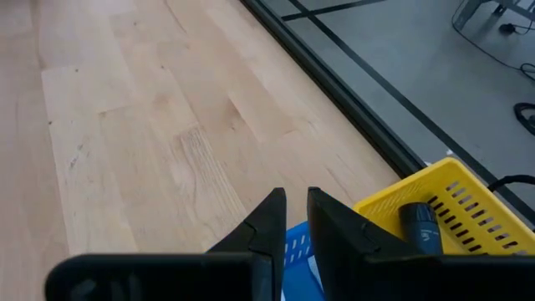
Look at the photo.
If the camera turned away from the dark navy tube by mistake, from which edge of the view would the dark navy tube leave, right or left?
Right

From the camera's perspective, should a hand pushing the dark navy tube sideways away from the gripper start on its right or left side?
Left

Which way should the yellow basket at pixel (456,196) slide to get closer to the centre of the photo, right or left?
Left

